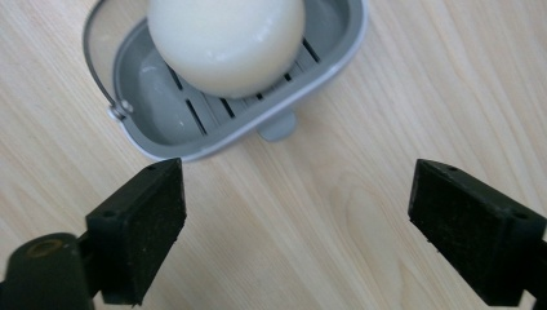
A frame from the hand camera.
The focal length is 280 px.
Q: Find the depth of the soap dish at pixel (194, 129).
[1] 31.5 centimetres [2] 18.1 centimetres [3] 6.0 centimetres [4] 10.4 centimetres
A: 2
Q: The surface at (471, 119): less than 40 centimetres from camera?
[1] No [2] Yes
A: 2
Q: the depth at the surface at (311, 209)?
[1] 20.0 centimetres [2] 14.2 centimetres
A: 1
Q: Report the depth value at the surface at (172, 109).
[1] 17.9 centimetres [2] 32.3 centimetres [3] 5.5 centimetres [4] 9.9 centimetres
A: 1
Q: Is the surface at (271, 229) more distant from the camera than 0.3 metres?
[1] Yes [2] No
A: 2
